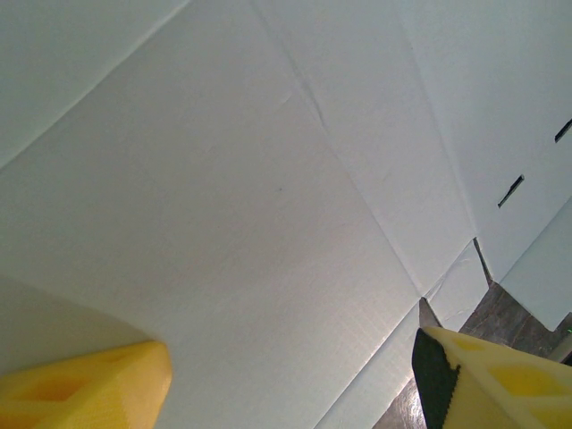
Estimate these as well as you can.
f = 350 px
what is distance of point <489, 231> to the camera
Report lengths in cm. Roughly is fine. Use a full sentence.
Measured from the camera, point <489, 231> is 17 cm away.
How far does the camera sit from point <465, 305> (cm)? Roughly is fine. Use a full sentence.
Measured from the camera, point <465, 305> is 18 cm away.
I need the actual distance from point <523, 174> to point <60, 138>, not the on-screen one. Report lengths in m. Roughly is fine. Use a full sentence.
The estimated distance from point <60, 138> to point <523, 174> is 0.19 m.
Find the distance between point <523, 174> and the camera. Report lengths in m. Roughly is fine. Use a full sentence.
In camera coordinates, point <523, 174> has a depth of 0.17 m.
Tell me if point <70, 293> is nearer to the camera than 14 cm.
yep
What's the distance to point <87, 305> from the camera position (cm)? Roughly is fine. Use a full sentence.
The camera is separated from point <87, 305> by 8 cm.
